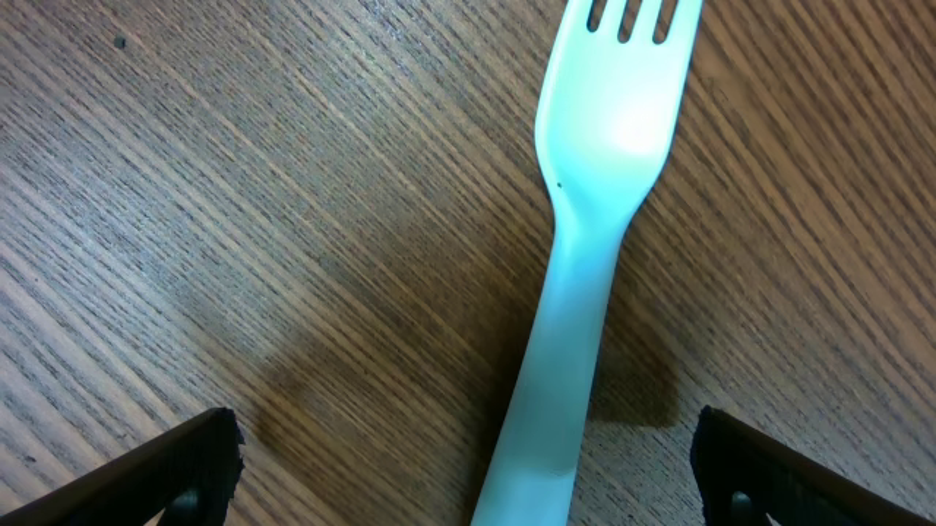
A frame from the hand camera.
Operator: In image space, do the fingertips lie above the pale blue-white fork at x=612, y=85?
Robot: No.
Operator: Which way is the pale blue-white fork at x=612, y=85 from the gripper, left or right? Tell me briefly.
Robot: Going by the photo, right.
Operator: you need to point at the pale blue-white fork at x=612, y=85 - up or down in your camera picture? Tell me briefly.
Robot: Up.
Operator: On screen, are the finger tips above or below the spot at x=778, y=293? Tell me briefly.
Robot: The finger tips appear below the spot at x=778, y=293 in the photo.
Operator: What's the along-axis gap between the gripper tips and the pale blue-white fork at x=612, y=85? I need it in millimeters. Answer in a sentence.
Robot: That'd be 23mm.
